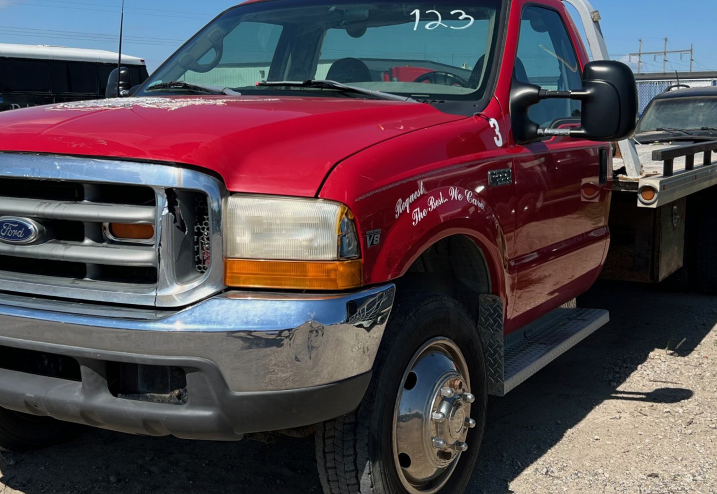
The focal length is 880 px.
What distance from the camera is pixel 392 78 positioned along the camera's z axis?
12.6 feet

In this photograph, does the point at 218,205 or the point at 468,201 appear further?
the point at 468,201

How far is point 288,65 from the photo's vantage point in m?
4.22

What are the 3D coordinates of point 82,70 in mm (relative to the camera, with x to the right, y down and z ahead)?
(-4860, -3107, 15276)

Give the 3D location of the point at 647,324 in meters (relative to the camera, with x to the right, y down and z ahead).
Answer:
(2.17, 0.58, 6.72)

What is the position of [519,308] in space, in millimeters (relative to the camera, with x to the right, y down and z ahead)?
(696, 265, 3857)

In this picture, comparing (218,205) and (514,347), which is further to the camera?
(514,347)

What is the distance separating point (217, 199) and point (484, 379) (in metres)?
1.50

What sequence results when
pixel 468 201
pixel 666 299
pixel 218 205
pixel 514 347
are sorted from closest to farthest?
pixel 218 205, pixel 468 201, pixel 514 347, pixel 666 299

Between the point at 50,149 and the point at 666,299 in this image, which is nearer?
the point at 50,149

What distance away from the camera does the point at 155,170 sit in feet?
8.28

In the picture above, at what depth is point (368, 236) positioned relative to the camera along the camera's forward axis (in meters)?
2.68

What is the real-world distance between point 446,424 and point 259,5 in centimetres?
246

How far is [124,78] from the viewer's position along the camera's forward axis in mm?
4581

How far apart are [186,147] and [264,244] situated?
14.6 inches

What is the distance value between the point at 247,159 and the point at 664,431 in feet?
9.33

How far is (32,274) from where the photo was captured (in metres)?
2.82

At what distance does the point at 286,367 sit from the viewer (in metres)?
2.54

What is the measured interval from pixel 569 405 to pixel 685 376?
1.05 metres

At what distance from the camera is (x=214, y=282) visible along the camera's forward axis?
2.57 meters

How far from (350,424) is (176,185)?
3.23ft

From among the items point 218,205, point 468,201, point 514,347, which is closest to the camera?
point 218,205

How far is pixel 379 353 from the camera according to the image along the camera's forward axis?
288 centimetres
